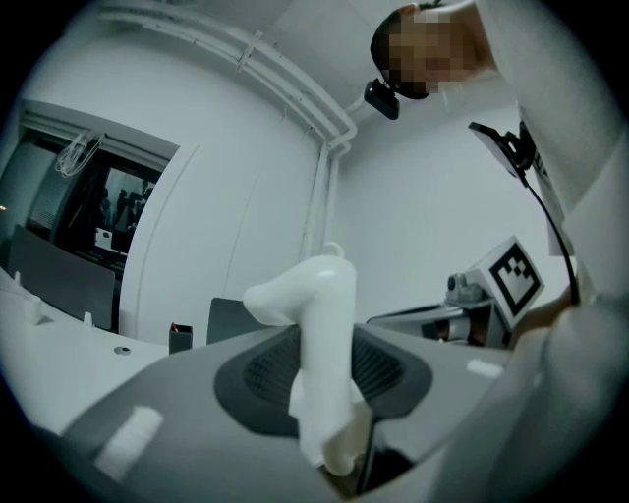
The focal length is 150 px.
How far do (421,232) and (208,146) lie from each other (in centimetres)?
155.5

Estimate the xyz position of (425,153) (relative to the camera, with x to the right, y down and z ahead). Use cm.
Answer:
(99.4, -89.8, 103.8)

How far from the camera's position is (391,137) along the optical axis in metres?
1.343

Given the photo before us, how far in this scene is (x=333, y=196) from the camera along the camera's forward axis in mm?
1448

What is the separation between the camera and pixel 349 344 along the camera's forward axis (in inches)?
3.84

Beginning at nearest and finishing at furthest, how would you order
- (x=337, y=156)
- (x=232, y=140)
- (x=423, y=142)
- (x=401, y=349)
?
(x=401, y=349) < (x=232, y=140) < (x=423, y=142) < (x=337, y=156)

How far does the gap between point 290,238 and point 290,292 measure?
1.056 metres

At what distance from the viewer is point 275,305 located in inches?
4.06

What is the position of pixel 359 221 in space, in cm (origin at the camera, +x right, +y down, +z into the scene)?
(38.3, -26.8, 130.1)

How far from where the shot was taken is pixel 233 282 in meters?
0.802

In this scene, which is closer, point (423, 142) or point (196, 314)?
point (196, 314)

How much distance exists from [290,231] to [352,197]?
0.755 m

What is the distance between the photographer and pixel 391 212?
1120 mm

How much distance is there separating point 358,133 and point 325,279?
243.9 centimetres

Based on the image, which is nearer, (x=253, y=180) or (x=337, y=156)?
(x=253, y=180)

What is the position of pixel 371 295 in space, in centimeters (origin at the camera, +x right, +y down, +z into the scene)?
(40.1, 32.4, 102.2)

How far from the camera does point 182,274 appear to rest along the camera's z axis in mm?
609

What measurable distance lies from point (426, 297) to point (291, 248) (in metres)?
0.997

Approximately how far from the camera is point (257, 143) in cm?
97.1

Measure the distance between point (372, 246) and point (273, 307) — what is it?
114.7cm

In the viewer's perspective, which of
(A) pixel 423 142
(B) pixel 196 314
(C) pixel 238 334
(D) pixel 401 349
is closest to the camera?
(D) pixel 401 349

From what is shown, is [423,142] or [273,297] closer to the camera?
[273,297]

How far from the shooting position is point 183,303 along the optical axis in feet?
1.943
